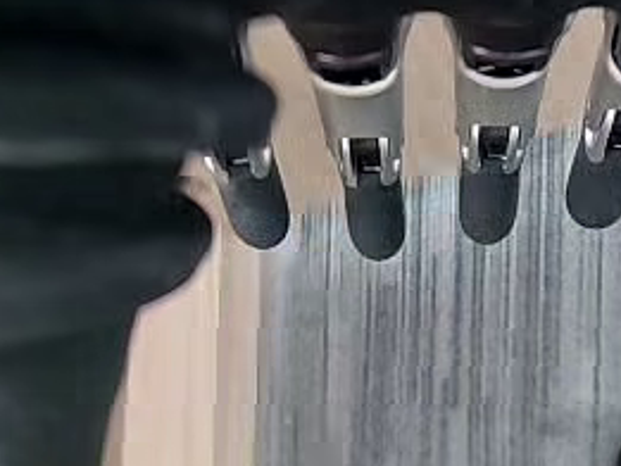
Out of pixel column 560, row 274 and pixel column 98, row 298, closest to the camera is pixel column 98, row 298.
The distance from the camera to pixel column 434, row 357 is 674 mm.
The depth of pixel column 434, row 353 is 675 mm.
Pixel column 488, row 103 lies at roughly 151 mm from the camera.
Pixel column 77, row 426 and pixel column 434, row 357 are 627 mm apart.
